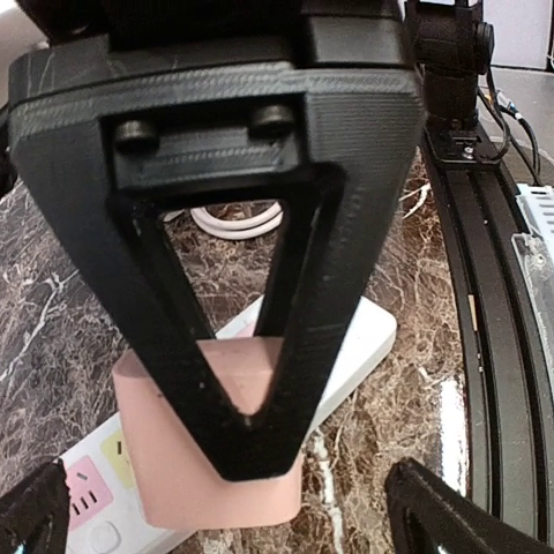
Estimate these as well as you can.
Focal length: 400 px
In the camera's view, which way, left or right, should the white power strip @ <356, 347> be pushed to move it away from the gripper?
right
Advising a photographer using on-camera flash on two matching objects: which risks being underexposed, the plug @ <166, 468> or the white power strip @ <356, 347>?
the white power strip
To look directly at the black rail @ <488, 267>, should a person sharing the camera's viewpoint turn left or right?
right
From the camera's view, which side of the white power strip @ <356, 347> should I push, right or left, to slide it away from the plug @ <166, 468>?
left
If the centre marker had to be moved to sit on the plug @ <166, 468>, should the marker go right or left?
left
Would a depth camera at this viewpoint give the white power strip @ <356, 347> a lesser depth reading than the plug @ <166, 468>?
no
